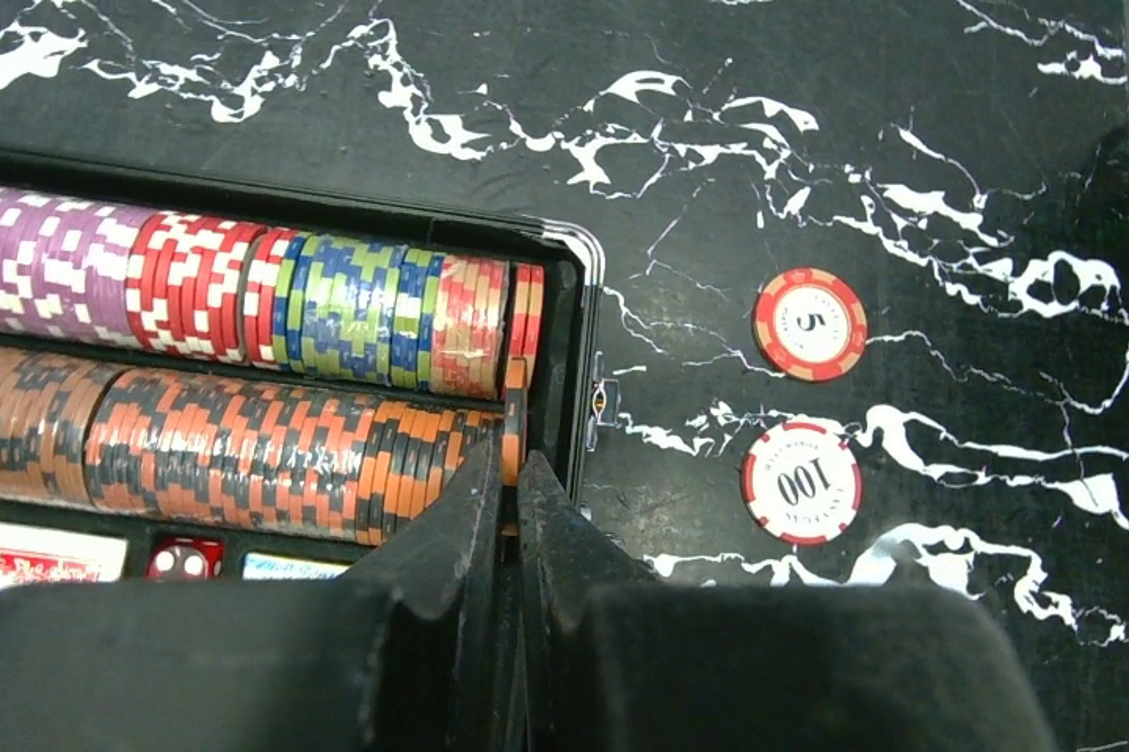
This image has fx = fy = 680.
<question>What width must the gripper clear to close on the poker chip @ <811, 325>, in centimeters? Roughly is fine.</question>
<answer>Roughly 4 cm.</answer>
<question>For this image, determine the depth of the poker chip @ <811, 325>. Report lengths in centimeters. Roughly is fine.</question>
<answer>Roughly 23 cm.</answer>
